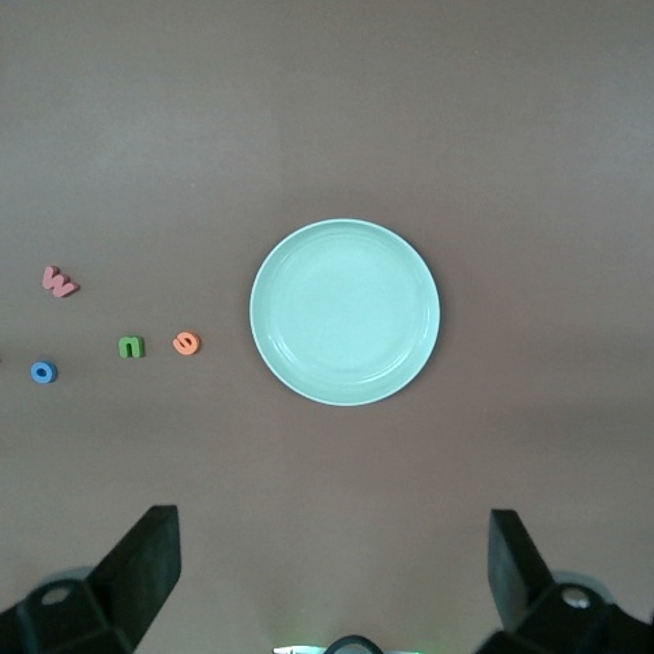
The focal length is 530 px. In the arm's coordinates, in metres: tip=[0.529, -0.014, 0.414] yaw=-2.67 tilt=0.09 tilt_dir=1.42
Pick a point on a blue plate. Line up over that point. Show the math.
Blue plate: pixel (345, 303)
Where the gripper would land: (379, 313)
Error right in the image ≈ -0.036 m
Error up in the image ≈ 0.011 m
Image right, in the arm's axes = (cos(yaw), sin(yaw)) = (cos(-2.67), sin(-2.67)) = (-0.891, -0.454)
Image up, in the arm's axes = (-sin(yaw), cos(yaw)) = (0.454, -0.891)
Move = error right × image right + error up × image up = -0.036 × (-0.891, -0.454) + 0.011 × (0.454, -0.891) = (0.037, 0.007) m
Goal = tip + move = (0.529, -0.014) + (0.037, 0.007) = (0.566, -0.007) m
Length of the move = √(0.037² + 0.007²) = 0.038 m
Lined up to begin with (within 0.02 m)? 0.038 ≥ 0.02, so no
